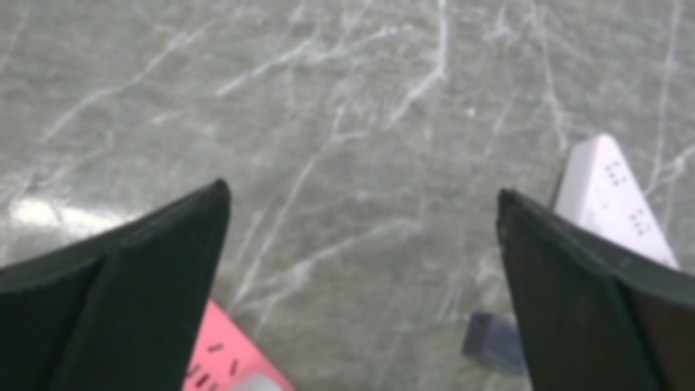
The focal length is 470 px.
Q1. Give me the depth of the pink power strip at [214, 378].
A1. Approx. 0.231 metres

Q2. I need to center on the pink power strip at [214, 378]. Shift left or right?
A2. Left

